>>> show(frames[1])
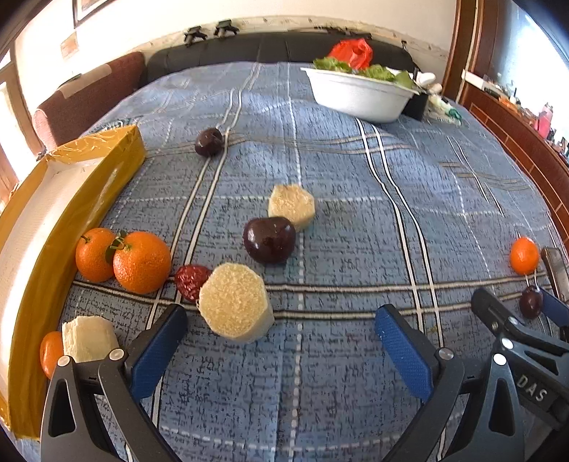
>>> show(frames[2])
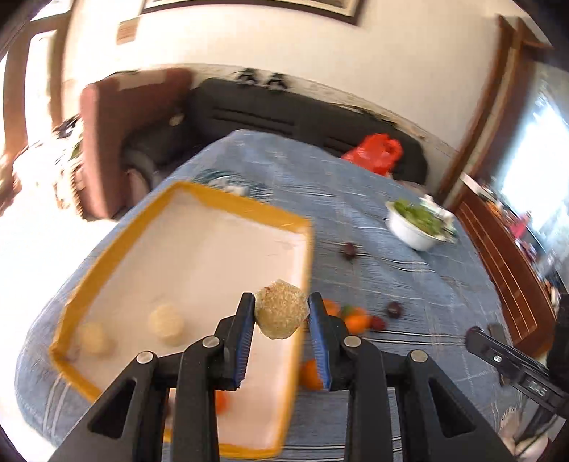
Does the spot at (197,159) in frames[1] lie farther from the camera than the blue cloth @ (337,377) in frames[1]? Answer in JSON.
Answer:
{"answer": true}
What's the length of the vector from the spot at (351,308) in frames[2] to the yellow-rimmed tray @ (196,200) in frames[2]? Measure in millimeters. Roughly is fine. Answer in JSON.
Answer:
{"answer_mm": 280}
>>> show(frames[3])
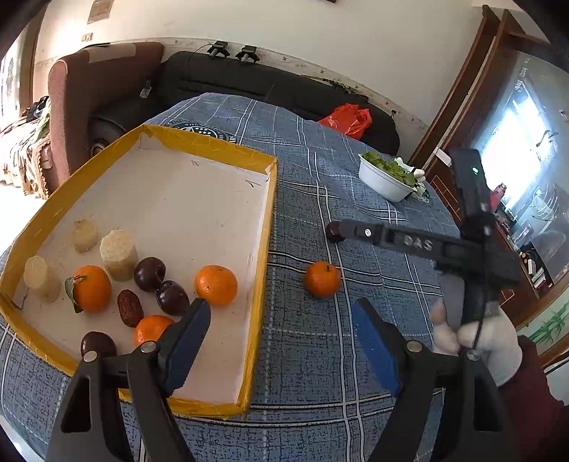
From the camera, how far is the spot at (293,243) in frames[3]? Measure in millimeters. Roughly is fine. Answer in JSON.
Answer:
{"answer_mm": 262}
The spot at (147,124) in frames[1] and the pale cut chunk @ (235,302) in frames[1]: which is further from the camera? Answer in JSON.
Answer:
{"answer": "spot at (147,124) in frames[1]"}
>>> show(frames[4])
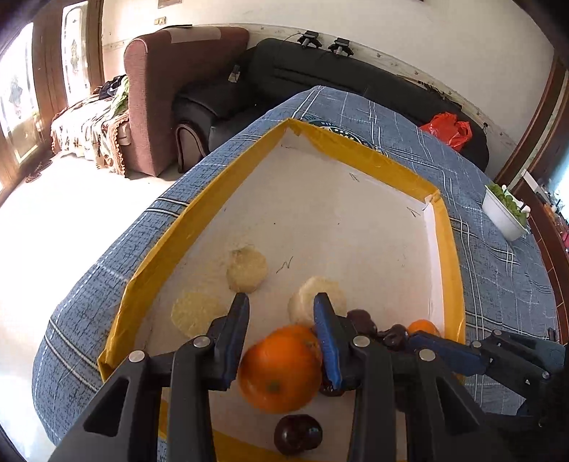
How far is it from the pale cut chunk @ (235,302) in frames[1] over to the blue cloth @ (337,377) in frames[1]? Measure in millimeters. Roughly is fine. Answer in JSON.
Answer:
{"answer_mm": 62}
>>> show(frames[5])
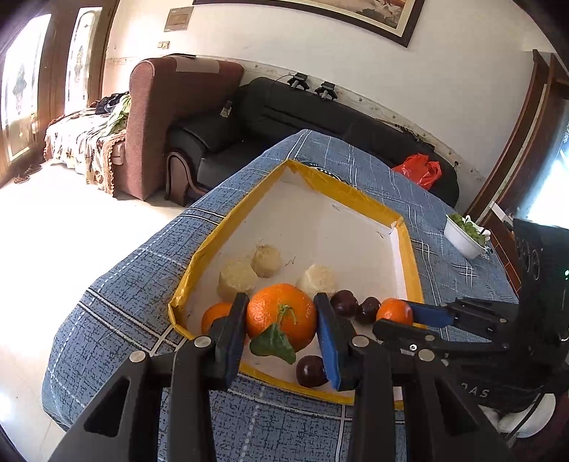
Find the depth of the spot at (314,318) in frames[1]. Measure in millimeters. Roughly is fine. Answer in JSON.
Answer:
{"answer_mm": 108}
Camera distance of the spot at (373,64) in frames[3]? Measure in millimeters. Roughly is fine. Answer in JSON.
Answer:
{"answer_mm": 1259}
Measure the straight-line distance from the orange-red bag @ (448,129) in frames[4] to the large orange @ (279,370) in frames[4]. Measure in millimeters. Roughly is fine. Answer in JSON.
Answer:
{"answer_mm": 1225}
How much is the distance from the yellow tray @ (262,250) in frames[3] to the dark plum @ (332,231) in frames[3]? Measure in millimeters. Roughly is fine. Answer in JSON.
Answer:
{"answer_mm": 123}
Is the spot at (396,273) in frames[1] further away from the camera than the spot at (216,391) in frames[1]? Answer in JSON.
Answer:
{"answer": true}
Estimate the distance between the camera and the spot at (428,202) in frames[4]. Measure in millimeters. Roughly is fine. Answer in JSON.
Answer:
{"answer_mm": 256}
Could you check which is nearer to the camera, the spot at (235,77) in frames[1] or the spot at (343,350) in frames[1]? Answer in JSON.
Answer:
{"answer": "spot at (343,350) in frames[1]"}
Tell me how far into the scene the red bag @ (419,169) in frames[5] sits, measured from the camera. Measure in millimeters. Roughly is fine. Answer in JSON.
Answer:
{"answer_mm": 1047}
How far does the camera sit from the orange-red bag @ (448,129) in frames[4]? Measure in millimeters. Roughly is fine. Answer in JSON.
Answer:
{"answer_mm": 800}
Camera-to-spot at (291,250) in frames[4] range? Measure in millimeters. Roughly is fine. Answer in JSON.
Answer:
{"answer_mm": 181}
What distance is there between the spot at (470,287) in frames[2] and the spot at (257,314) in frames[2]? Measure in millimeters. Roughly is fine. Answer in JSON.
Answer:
{"answer_mm": 553}
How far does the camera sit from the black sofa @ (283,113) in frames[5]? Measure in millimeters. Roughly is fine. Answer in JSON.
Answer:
{"answer_mm": 1394}
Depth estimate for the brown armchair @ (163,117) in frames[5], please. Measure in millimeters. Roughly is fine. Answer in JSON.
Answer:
{"answer_mm": 983}
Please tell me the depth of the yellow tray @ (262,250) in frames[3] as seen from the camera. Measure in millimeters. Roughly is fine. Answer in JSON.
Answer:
{"answer_mm": 193}
